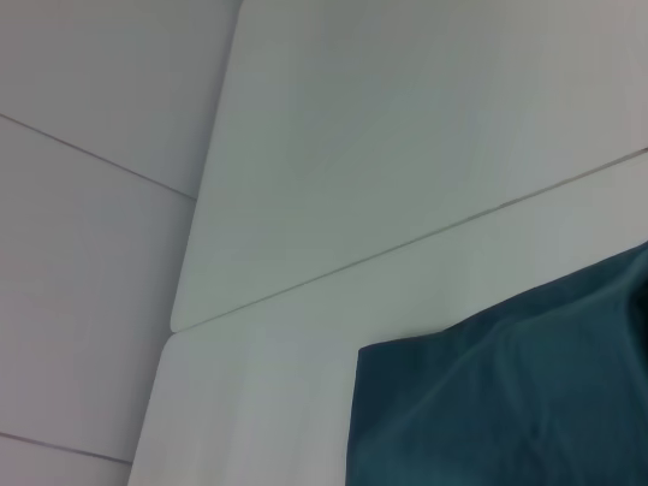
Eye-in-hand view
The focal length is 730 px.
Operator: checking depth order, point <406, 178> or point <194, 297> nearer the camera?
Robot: Point <406, 178>, I think.
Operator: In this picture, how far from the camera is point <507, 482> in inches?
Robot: About 17 inches.
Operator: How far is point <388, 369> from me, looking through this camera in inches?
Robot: I'd say 22 inches.
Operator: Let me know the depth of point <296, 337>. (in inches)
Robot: It's roughly 27 inches from the lens.
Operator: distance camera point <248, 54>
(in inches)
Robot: Depth: 44 inches.
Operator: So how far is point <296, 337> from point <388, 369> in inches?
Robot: 6 inches or so.
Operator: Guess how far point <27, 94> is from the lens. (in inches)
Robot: I'd say 39 inches.
